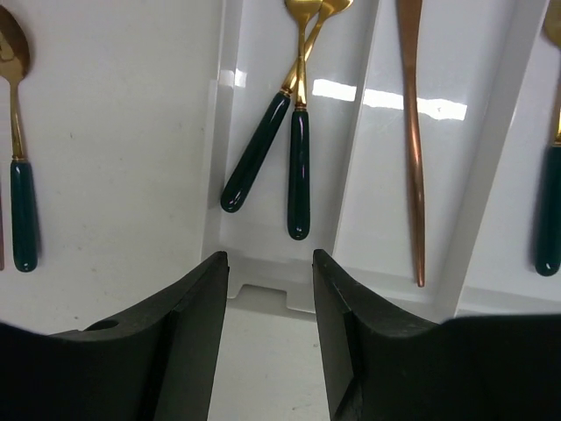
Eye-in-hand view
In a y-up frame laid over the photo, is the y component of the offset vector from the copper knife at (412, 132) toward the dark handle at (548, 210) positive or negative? negative
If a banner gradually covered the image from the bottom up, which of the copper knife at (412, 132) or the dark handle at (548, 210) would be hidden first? the dark handle
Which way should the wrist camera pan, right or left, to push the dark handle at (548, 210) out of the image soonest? left
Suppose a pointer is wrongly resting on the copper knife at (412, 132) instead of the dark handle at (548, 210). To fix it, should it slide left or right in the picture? right
